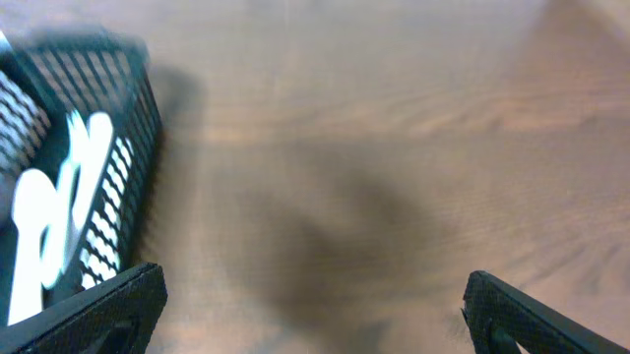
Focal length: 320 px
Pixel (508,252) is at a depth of 27.8 centimeters.
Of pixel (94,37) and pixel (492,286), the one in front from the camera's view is pixel (492,286).
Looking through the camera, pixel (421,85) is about 39.1 centimeters away.
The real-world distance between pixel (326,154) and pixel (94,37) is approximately 23.0 centimeters.
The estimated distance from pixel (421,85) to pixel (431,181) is 14.1 centimeters.
